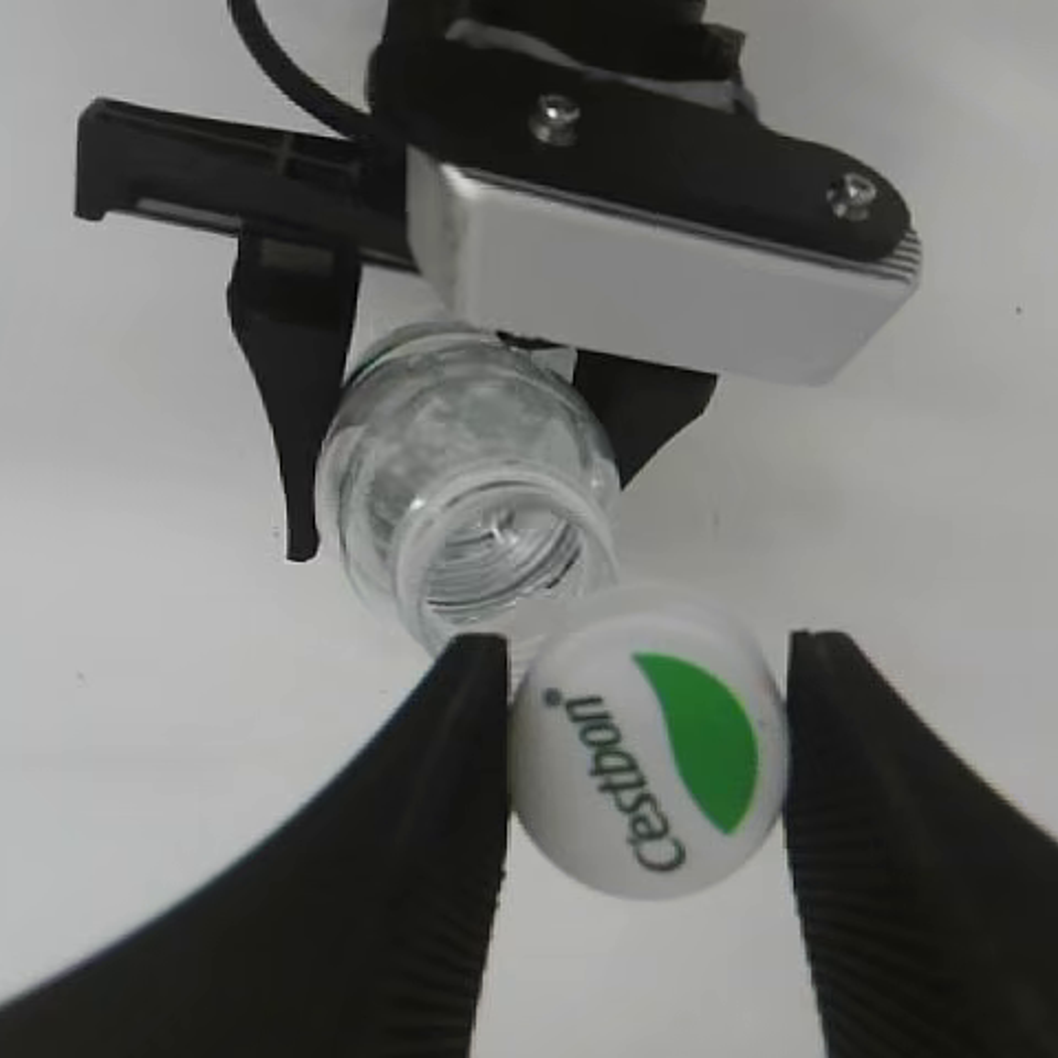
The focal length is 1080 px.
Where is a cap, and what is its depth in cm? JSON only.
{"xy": [651, 748], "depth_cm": 10.4}
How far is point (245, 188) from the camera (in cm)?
20.2
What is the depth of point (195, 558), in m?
0.299
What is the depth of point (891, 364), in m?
0.339
